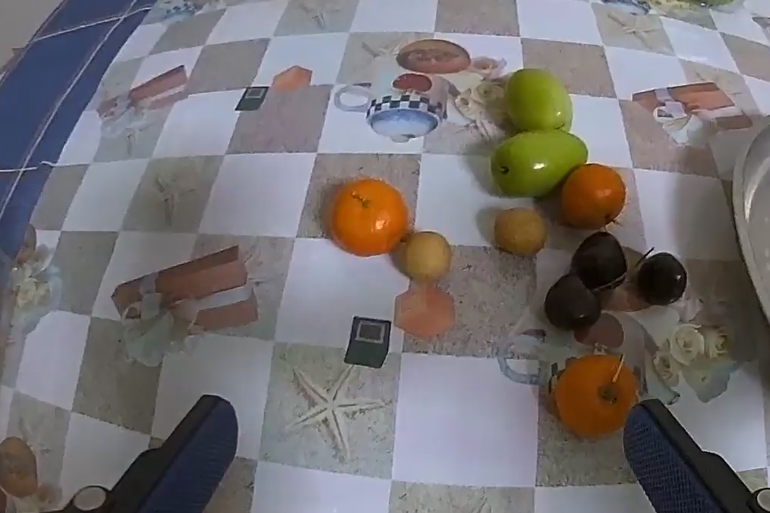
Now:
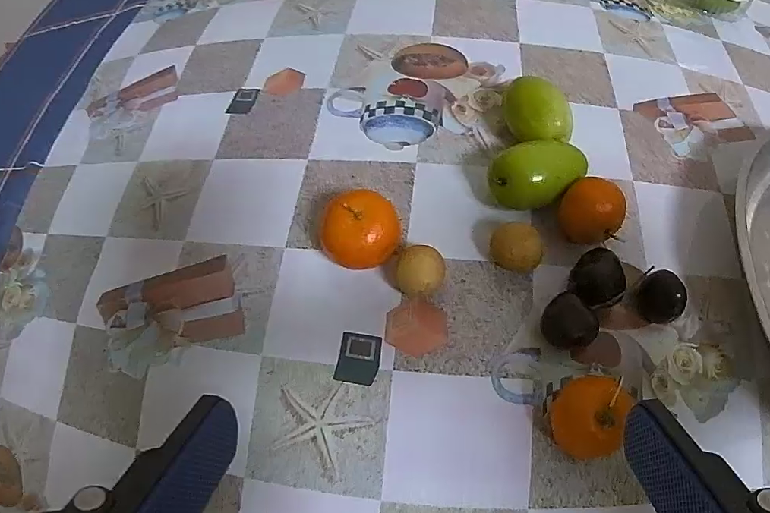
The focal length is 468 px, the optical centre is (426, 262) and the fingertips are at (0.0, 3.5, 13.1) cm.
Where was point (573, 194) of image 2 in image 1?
[574, 181]
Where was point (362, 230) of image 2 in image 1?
[370, 218]
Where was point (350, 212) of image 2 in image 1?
[358, 200]
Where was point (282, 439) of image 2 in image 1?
[294, 421]
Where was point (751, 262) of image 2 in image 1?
[750, 246]
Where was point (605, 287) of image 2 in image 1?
[606, 270]
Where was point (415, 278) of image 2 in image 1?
[423, 263]
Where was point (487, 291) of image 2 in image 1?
[492, 275]
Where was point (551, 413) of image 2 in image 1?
[556, 391]
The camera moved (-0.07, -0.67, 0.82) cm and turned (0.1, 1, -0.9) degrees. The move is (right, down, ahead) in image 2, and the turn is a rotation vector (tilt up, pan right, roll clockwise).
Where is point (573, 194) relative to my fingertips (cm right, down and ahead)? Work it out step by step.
Same point in image 1: (574, 181)
Lens distortion: too large to triangulate
Depth ≈ 22.7 cm
Right of the camera ≈ 7.5 cm
Down from the camera ≈ -3.4 cm
From the fingertips = (right, down, depth) - fingertips = (7.5, -3.4, 22.7) - (0.0, 3.5, 13.1) = (7.5, -6.9, 9.6) cm
Would the fingertips close on that exact spot? no
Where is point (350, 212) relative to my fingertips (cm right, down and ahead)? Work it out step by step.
Same point in image 1: (358, 200)
Lens distortion: small
Corrected for the turn = (358, 200) rotated by (-0.1, -1, 0.9) degrees = (351, 200)
Shift in y = 200 - 212 = -12 px
Pixels from centre = 200 - 262 = -62 px
Depth = (focal length · move down - pixels from centre · move ahead) / shift = (468 · (-0.67) - (-62) · 0.82) / (-12) = (-313.56 - (-50.84)) / (-12) = -262.72 / (-12) = 21.9 cm
Right of the camera = (x - centre x) · depth / focal length = (350 - 426) · 21.9 / 468 = -3.6 cm
Down from the camera = (y - centre y) · depth / focal length = (212 - 262) · 21.9 / 468 = -2.3 cm
From the fingertips = (right, down, depth) - fingertips = (-3.6, -2.3, 21.9) - (0.0, 3.5, 13.1) = (-3.6, -5.8, 8.8) cm
Would the fingertips close on that exact spot? no
